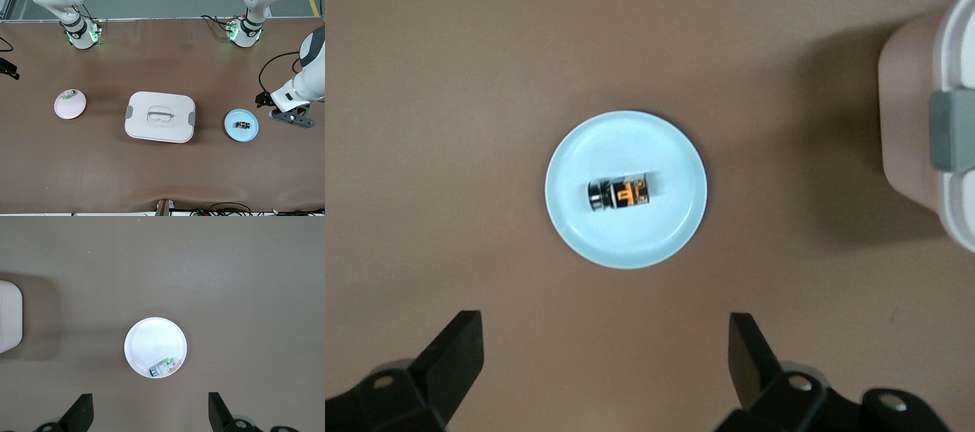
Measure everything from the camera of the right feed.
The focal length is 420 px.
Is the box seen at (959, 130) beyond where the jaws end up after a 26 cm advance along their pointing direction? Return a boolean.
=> false
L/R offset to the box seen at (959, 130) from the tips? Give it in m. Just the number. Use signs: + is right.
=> +0.264
